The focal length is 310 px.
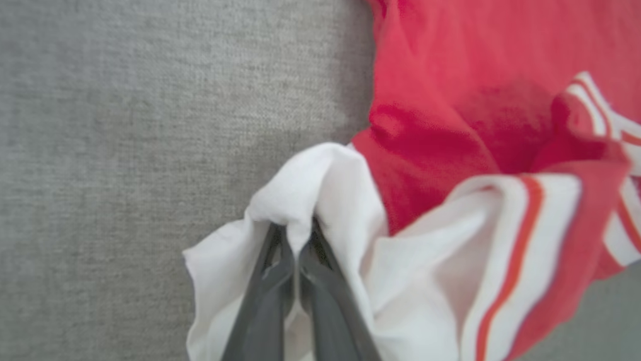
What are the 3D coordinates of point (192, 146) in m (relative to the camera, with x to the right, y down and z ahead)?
(-0.040, -0.011, 0.094)

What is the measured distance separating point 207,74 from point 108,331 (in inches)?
3.33

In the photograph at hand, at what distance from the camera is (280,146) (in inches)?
3.97

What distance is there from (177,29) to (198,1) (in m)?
0.01

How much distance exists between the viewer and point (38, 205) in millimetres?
81

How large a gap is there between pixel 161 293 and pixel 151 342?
1.6 centimetres

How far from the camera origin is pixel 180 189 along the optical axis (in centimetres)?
9.3

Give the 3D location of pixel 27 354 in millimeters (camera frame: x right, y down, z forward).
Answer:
(-86, 52, 81)

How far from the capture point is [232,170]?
0.317ft

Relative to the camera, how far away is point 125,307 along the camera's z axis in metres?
0.09

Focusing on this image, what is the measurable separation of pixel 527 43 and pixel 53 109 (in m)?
0.19

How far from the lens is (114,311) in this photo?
8.8cm

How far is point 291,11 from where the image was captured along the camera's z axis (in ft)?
0.33

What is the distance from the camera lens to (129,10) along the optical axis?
87 mm

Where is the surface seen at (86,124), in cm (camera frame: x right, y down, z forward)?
(-6.8, -1.7, 8.4)

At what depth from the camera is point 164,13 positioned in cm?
9.1

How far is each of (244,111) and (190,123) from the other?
0.02 m

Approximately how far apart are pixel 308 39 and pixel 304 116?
2.6 cm
